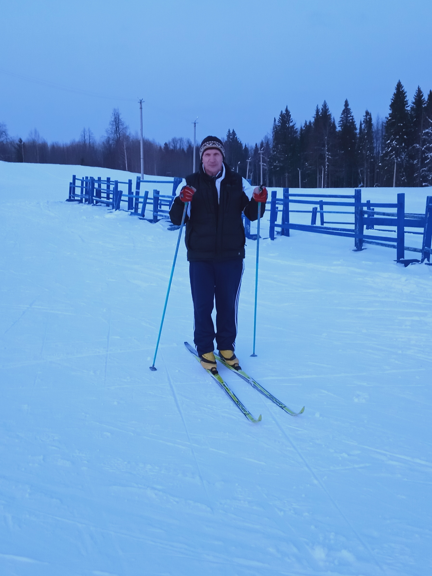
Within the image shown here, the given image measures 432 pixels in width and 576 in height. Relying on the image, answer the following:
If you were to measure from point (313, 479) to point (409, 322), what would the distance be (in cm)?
369

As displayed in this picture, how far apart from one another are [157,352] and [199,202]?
4.77 feet

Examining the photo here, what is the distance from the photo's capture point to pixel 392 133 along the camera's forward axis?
1935 inches

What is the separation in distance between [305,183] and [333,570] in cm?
6270

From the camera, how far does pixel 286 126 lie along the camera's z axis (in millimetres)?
62106

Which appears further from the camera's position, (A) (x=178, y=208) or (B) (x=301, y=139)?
(B) (x=301, y=139)

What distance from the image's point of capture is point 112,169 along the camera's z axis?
6203 centimetres

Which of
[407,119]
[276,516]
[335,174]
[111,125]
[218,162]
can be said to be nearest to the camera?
[276,516]

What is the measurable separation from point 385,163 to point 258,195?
167ft

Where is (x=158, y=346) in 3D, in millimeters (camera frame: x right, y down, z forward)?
(-538, 546, 4843)

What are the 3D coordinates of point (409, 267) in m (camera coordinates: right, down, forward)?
(3.41, -0.36, 9.16)

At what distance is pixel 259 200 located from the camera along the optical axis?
4.39 metres

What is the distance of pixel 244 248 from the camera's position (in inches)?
172

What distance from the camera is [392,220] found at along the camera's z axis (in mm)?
10358

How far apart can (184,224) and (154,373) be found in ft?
4.25

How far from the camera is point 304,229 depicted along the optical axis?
1291 centimetres

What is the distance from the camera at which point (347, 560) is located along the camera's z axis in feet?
7.02

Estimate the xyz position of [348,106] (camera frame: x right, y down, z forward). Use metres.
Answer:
(15.42, -21.24, 59.93)

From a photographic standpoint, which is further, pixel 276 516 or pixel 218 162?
pixel 218 162

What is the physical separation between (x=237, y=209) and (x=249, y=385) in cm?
145

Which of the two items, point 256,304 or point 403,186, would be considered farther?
point 403,186

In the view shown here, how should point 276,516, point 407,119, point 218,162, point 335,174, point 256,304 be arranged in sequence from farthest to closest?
point 335,174 → point 407,119 → point 256,304 → point 218,162 → point 276,516

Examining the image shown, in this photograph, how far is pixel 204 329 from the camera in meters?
4.34
